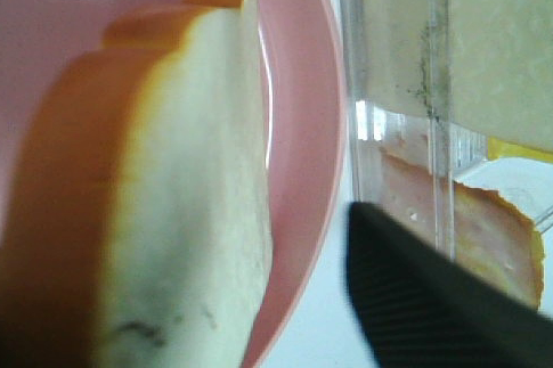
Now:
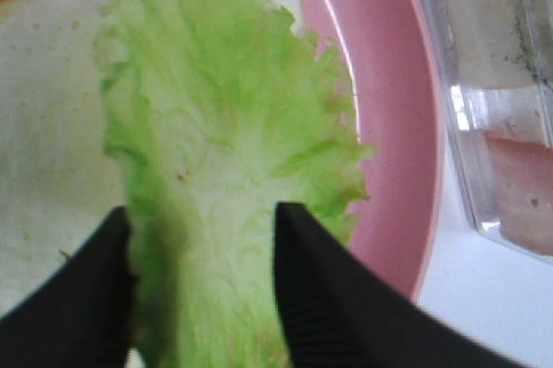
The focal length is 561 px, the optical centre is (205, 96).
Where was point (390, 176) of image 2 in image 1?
[293, 187]
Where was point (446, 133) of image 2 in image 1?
[348, 143]
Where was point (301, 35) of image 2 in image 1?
moved
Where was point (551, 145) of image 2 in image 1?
[433, 173]
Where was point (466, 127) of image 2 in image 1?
[365, 138]
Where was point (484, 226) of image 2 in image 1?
hidden
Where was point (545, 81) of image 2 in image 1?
[437, 118]
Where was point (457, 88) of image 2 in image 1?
[363, 103]
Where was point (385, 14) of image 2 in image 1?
[309, 43]
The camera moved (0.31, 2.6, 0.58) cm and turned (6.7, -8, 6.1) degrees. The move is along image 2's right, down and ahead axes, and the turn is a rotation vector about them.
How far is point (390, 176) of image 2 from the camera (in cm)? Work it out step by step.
Match in image 1: (293, 187)
Lens distortion: small
Corrected for the turn = (293, 187) rotated by (-6.7, 8, -6.1) degrees = (393, 245)
Disparity in y = 245 - 176 = 69 px
Pixels from centre = 245 - 96 = 149 px
Depth = (focal length * move down - pixels from centre * move ahead) / disparity = (561 * 2.6 - 149 * 0.58) / 69 = (1458.6 - 86.42) / 69 = 1372.18 / 69 = 19.9 cm
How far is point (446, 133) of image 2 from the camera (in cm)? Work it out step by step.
Match in image 1: (348, 143)
Lens distortion: small
Corrected for the turn = (348, 143) rotated by (-6.7, 8, -6.1) degrees = (446, 193)
Disparity in y = 193 - 133 = 60 px
Pixels from centre = 193 - 96 = 97 px
Depth = (focal length * move down - pixels from centre * move ahead) / disparity = (561 * 2.6 - 97 * 0.58) / 60 = (1458.6 - 56.26) / 60 = 1402.34 / 60 = 23.4 cm
